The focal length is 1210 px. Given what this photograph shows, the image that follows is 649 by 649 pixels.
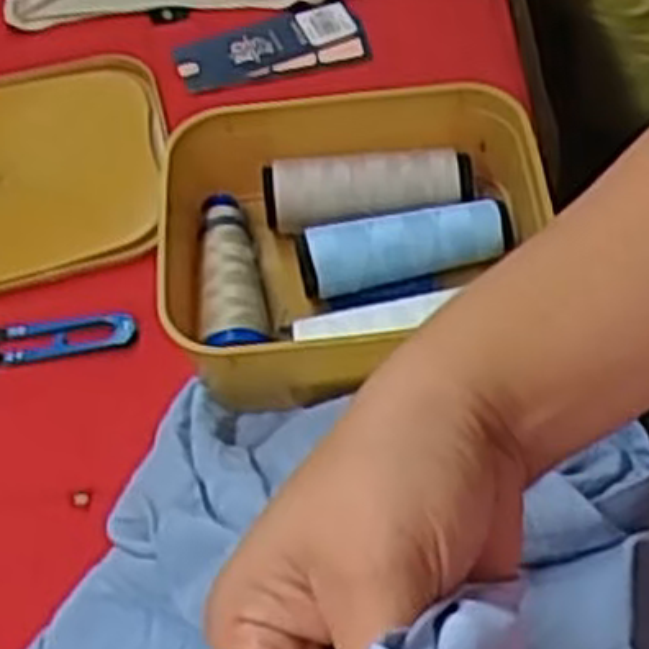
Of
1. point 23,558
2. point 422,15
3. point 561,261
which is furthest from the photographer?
point 422,15

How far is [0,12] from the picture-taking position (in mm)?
809

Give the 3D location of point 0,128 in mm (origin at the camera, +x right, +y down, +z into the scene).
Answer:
(-200, -122, 758)

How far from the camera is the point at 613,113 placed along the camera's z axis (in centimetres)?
103.0

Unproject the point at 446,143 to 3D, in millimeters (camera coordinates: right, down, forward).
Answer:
(69, -103, 675)

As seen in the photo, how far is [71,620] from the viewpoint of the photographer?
0.564m

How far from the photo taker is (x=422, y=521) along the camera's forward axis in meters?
0.324

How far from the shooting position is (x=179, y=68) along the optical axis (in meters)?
0.769

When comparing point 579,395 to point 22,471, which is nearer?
point 579,395

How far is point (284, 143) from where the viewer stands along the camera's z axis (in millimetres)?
667

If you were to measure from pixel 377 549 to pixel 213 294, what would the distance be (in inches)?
12.91

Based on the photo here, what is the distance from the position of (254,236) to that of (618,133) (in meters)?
0.472

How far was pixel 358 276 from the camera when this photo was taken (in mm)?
637

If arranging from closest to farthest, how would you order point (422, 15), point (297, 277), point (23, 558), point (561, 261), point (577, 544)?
point (561, 261), point (577, 544), point (23, 558), point (297, 277), point (422, 15)

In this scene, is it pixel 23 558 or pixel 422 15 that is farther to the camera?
pixel 422 15

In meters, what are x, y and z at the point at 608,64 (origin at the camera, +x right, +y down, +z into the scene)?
(0.246, -0.224, 1.016)

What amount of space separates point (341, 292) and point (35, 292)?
0.170 m

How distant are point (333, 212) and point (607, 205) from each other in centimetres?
31.0

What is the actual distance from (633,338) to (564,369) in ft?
0.075

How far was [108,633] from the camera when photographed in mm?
558

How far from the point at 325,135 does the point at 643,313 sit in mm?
342

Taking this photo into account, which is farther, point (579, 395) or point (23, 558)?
point (23, 558)

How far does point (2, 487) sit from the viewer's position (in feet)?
2.040
